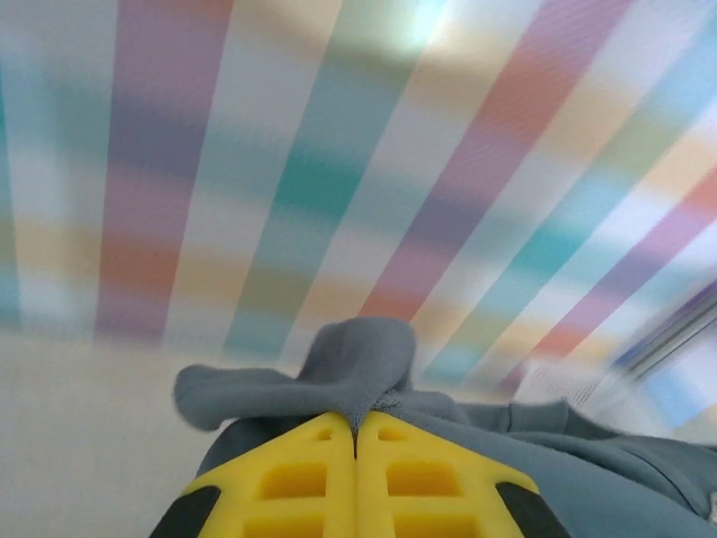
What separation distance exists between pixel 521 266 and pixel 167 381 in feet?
1.71

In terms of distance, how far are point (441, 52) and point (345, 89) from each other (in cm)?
10.0

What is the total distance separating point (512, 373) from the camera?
0.84m

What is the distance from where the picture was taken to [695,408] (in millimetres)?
774

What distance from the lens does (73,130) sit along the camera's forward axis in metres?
0.43

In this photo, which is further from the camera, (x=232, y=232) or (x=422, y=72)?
(x=232, y=232)

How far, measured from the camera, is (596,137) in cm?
51.4

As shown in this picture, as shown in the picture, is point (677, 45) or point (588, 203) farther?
point (588, 203)

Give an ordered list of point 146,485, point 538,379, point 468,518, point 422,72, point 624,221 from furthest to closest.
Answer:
point 538,379 > point 624,221 > point 146,485 > point 422,72 > point 468,518

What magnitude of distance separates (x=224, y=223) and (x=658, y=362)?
0.83 m

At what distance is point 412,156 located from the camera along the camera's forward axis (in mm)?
499

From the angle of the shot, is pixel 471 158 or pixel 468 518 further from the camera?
pixel 471 158

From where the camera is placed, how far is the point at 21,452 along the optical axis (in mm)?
461

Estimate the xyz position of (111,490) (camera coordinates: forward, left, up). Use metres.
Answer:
(0.468, 0.259, -0.236)

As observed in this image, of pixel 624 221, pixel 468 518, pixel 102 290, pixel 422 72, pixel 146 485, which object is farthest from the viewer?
pixel 624 221

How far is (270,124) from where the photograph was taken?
0.45 metres

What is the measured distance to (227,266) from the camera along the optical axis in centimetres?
56.6

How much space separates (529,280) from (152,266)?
0.53m

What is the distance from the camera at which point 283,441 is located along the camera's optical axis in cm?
7.7

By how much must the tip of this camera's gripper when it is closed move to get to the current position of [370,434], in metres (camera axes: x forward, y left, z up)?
(-0.014, -0.002, 0.006)

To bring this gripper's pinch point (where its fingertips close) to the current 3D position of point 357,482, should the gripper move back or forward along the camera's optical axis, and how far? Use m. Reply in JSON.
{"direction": "back", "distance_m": 0.029}

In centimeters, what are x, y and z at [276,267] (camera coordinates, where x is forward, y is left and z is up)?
(57.9, 10.0, 0.4)

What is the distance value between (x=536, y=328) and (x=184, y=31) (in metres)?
0.67

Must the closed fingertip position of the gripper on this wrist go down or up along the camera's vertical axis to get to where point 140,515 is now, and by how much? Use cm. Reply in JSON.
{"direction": "down", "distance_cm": 22.4}

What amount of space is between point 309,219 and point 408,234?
13.1cm

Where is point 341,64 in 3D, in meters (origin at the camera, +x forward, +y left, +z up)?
(0.421, 0.010, 0.198)

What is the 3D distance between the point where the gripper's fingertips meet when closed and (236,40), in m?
0.40
